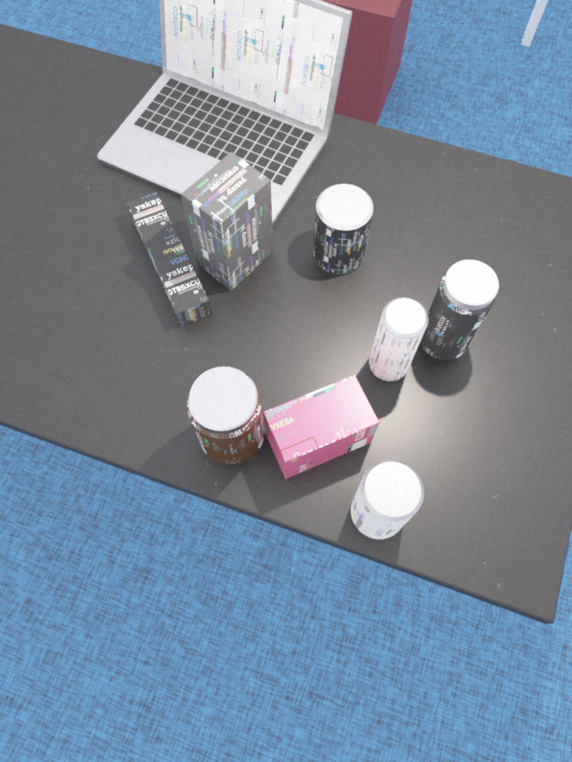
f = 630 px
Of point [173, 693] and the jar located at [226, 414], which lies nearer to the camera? Pretty sure it's the jar located at [226, 414].
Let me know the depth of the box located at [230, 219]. Looks like 0.762 metres.
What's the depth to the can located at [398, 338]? 0.722 metres.
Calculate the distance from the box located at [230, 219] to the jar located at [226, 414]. It's about 0.245 metres.
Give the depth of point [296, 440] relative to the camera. Estimated at 0.724 metres.
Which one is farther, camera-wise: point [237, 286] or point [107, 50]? Point [107, 50], it's more distant.
